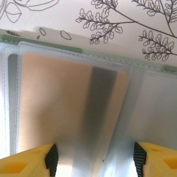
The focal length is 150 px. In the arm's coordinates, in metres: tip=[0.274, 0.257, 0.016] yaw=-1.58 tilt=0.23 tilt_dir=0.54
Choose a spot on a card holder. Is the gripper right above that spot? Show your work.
Card holder: at (170, 103)
Where the gripper would land: (96, 147)
Error right in the picture ≈ 0.043 m
Error up in the picture ≈ 0.029 m
Picture right, in the arm's axes = (cos(yaw), sin(yaw)) = (cos(-1.58), sin(-1.58)) = (-0.009, -1.000)
Picture up, in the arm's axes = (-sin(yaw), cos(yaw)) = (1.000, -0.009)
Move = error right × picture right + error up × picture up = 0.043 × (-0.009, -1.000) + 0.029 × (1.000, -0.009) = (0.029, -0.043) m
New position = tip + move = (0.274, 0.257) + (0.029, -0.043) = (0.303, 0.214) m
Distance to move = √(0.029² + (-0.043)²) = 0.052 m
Lined up (within 0.02 m)? 0.052 ≥ 0.02, so no
